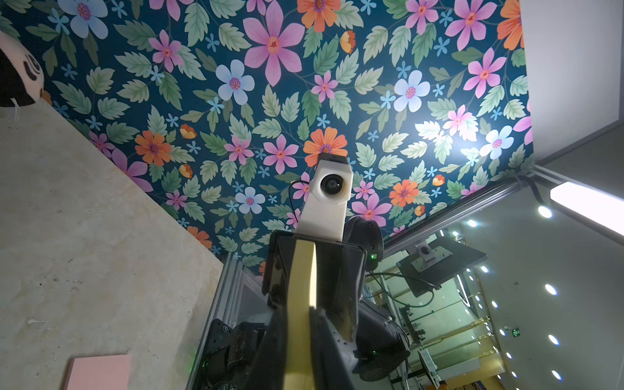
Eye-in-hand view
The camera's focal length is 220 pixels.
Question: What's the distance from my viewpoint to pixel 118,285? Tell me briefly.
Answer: Roughly 16.1 inches from the viewpoint.

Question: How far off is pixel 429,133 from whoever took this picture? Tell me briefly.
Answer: Roughly 23.5 inches.

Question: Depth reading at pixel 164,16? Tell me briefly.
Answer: Maybe 17.5 inches.

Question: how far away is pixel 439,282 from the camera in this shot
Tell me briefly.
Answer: About 24.3 inches from the camera.

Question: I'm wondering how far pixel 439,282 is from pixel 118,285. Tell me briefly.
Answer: That's roughly 30.3 inches.

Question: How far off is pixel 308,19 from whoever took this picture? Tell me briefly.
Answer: About 18.2 inches.

